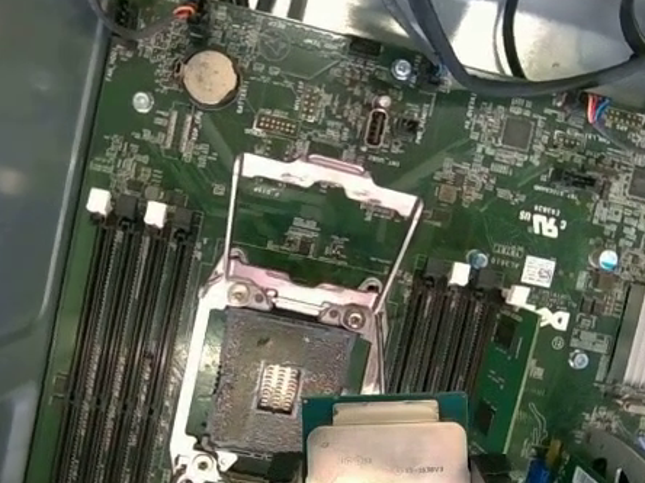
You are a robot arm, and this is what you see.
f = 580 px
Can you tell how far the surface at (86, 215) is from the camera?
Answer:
226 mm
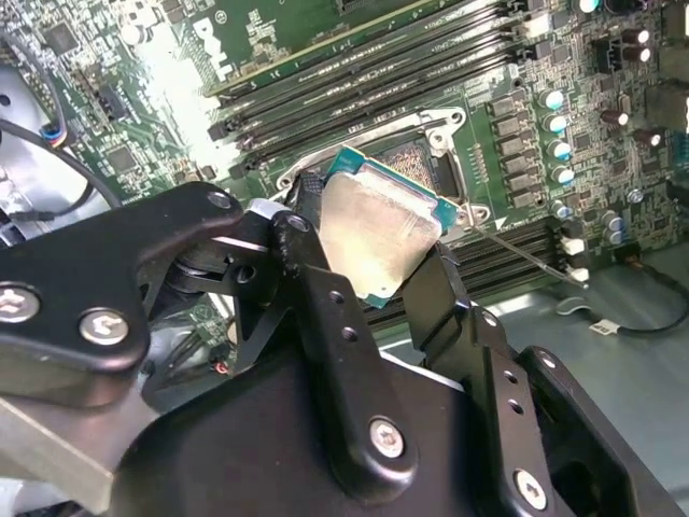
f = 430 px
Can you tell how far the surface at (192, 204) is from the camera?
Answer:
96 mm
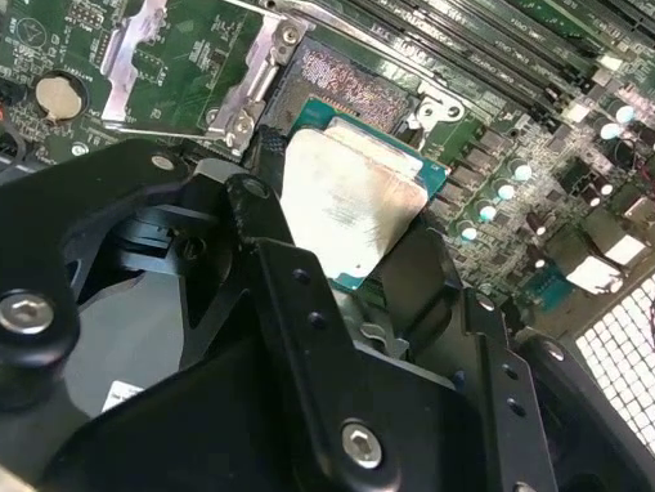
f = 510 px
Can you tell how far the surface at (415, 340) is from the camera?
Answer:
127 mm
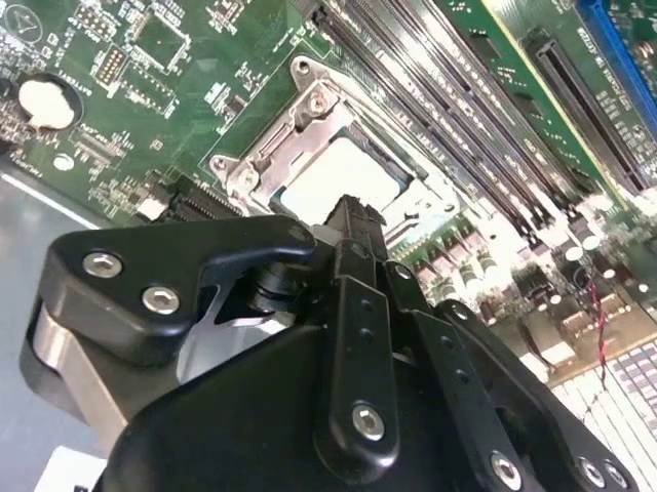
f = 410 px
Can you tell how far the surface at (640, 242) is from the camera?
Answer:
211 mm
